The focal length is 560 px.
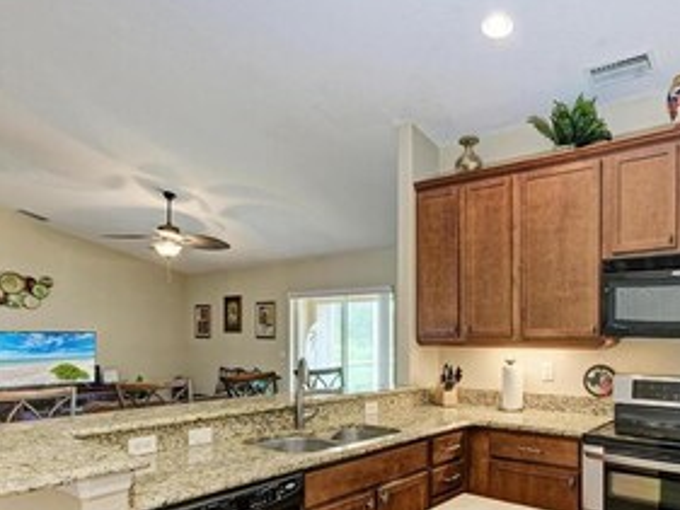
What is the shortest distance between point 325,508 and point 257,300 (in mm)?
6827

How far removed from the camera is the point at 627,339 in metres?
3.20

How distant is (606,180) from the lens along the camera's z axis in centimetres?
313

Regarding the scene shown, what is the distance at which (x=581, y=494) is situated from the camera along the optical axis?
265 cm

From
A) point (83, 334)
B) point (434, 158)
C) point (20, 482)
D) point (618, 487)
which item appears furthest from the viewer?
point (83, 334)

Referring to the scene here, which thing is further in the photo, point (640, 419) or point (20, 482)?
point (640, 419)

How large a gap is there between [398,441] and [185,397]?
239 inches

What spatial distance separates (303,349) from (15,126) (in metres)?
4.47

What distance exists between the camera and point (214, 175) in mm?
5599

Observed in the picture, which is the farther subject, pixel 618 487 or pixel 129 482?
pixel 618 487

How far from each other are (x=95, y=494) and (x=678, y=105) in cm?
317

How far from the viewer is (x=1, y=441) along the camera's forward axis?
185cm

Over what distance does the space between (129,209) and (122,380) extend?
11.3ft

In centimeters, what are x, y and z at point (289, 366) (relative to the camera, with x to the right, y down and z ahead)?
(-72, 177, 835)

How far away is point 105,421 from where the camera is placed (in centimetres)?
223

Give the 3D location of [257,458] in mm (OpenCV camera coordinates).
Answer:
(-330, 861, 2232)

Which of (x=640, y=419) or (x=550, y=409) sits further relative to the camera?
(x=550, y=409)

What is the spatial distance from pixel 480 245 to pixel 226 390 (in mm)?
5354

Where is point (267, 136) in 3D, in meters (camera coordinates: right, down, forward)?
(-0.53, -0.86, 4.53)

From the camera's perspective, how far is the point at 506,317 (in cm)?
341

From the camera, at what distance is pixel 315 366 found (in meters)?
8.20

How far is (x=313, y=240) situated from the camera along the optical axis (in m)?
7.25

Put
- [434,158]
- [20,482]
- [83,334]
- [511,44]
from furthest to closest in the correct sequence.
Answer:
[83,334] > [434,158] > [511,44] > [20,482]
